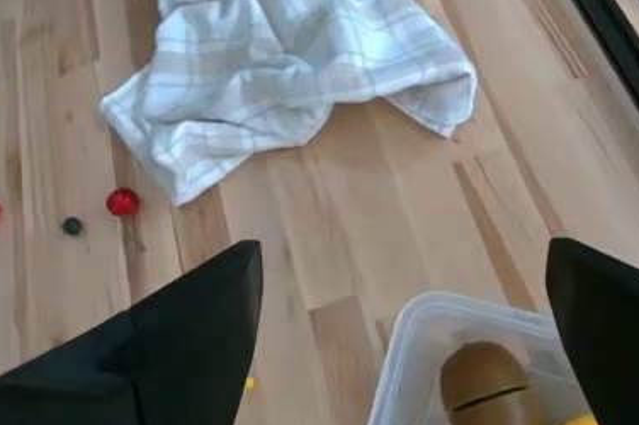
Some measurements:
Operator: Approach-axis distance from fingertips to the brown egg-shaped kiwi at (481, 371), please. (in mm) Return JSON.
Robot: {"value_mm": 156}
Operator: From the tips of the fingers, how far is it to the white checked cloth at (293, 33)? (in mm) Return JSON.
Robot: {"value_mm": 351}
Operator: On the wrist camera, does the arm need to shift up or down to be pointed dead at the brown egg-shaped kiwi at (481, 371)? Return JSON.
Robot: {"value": "down"}
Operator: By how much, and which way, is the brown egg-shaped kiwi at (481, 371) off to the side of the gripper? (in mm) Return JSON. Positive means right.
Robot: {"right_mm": 59}
